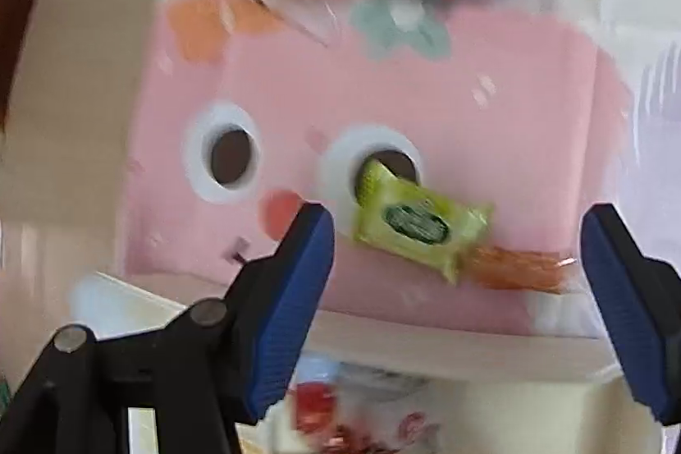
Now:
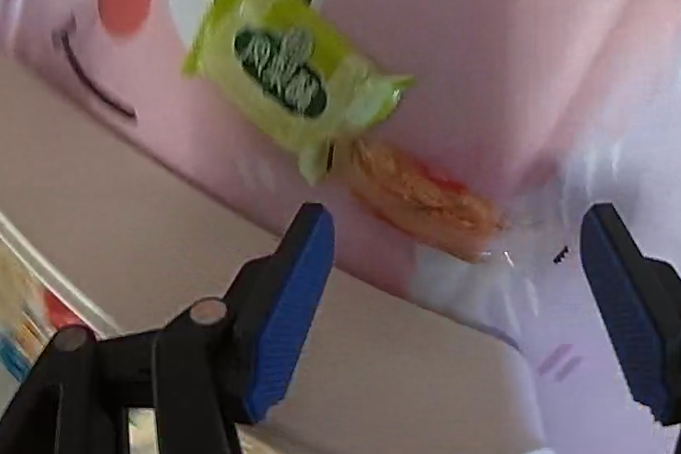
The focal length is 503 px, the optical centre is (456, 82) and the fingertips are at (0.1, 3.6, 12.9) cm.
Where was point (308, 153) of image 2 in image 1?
[447, 263]
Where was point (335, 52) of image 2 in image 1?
[444, 204]
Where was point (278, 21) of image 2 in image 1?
[408, 197]
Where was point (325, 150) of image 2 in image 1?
[456, 258]
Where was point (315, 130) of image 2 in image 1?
[448, 248]
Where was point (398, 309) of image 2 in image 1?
[528, 343]
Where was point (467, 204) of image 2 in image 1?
[545, 259]
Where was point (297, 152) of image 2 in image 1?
[440, 265]
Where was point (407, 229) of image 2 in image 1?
[516, 289]
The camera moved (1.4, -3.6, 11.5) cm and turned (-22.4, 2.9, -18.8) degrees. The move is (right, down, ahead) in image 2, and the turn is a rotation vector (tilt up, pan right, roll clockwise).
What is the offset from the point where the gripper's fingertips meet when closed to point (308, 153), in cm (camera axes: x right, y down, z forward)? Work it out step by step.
In image 1: (447, 263)
Lens distortion: too large to triangulate
Depth ~ 14.9 cm
Right of the camera ~ -4.6 cm
Down from the camera ~ 2.2 cm
Offset = (right, down, depth) - fingertips = (-4.6, 2.2, 14.9) - (0.1, 3.6, 12.9) = (-4.7, -1.4, 2.0) cm
Between the fingers? no
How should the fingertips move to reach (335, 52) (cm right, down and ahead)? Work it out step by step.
In image 1: (444, 204)
Lens distortion: small
With the camera's turn undone = (444, 204) rotated by (22.4, -2.9, 18.8) degrees = (413, -7)
Disparity in x = 413 - 335 = 78 px
Pixels from centre = 413 - 456 = -43 px
Depth = (focal length * move right - pixels from centre * move ahead) / disparity = (503 * 1.4 - (-43) * 11.5) / 78 = (704.2 - (-494.5)) / 78 = 1198.7 / 78 = 15.4 cm
Right of the camera = (x - centre x) * depth / focal length = (335 - 456) * 15.4 / 503 = -3.7 cm
Down from the camera = (y - centre y) * depth / focal length = (52 - 82) * 15.4 / 503 = -0.9 cm
Offset = (right, down, depth) - fingertips = (-3.7, -0.9, 15.4) - (0.1, 3.6, 12.9) = (-3.8, -4.5, 2.5) cm
Between the fingers? no
